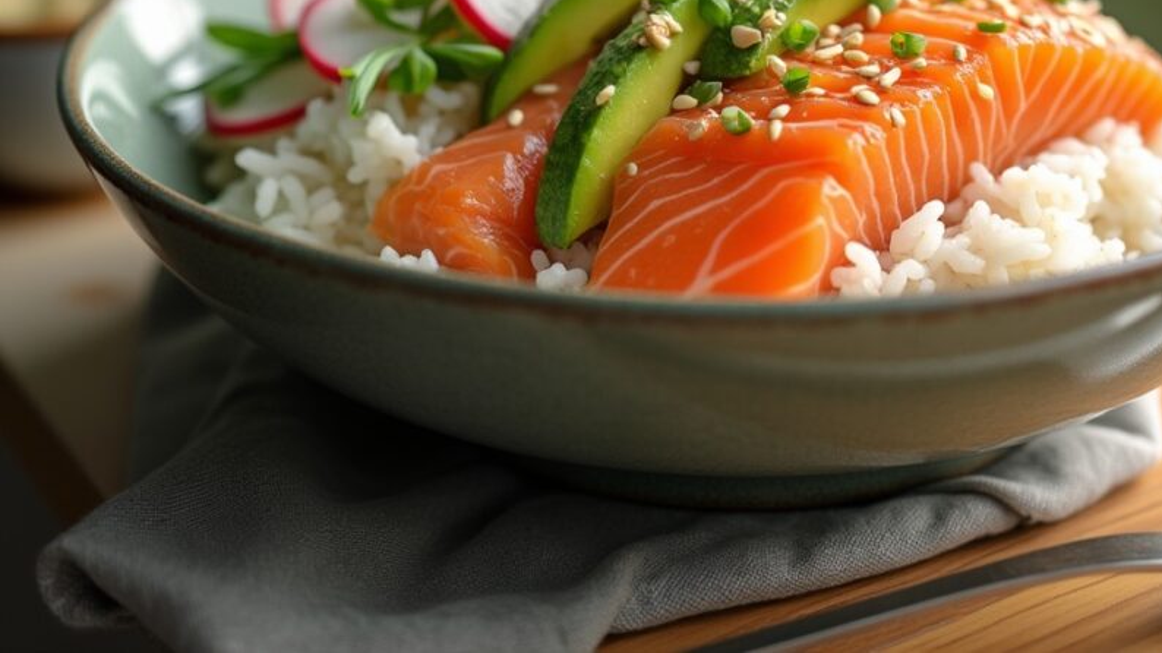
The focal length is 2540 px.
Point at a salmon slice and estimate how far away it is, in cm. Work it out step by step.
Pixel: (867, 139)
Edges: (597, 256), (1127, 35)
Span in the image = sqrt((1127 - 597)**2 + (256 - 35)**2) = 574 px
Actual span ~ 9.4 cm
Depth = focal length * actual span / span in the image = 2540 * 9.4 / 574 = 41.6 cm
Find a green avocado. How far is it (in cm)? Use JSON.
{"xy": [663, 75], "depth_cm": 42.8}
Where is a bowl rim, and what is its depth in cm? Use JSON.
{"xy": [750, 306], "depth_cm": 35.9}
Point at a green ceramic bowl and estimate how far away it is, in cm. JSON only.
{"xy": [719, 350], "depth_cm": 36.0}
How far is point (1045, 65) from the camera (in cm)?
44.1
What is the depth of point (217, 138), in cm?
48.6
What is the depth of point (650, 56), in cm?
42.5
